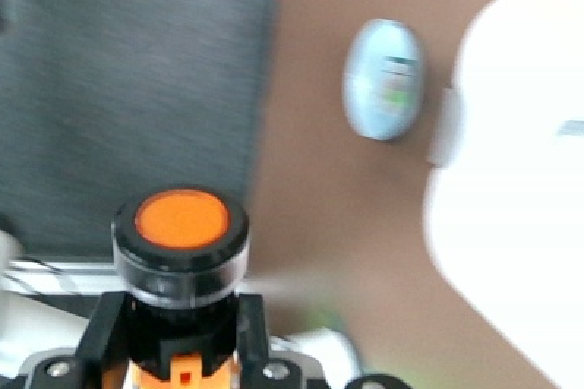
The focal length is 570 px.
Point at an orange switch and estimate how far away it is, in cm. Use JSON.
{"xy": [179, 234], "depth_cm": 13.7}
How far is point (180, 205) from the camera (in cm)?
14.6
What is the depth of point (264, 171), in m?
1.439
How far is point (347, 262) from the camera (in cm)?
95.7
